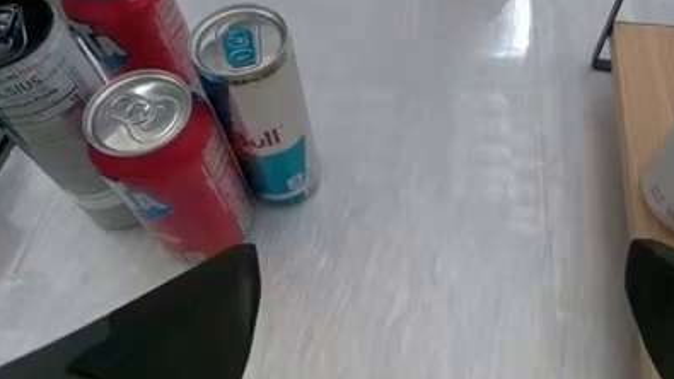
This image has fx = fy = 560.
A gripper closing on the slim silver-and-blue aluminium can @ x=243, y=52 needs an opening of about 4.7 cm.
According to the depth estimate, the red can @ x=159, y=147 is 26.1 cm from the camera.
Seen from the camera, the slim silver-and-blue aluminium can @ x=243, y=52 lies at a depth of 27.9 cm.
